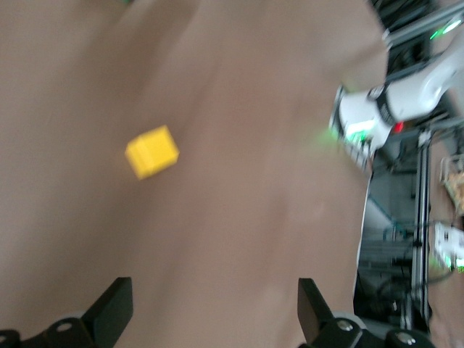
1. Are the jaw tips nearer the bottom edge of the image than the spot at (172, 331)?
No.
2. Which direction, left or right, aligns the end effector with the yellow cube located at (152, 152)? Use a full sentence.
In the photo, the yellow cube located at (152, 152) is found to the left of the gripper.
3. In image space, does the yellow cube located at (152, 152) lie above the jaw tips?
Yes.
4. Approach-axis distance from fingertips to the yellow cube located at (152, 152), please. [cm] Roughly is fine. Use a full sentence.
The remaining forward travel before the fingers are even with the yellow cube located at (152, 152) is 27 centimetres.
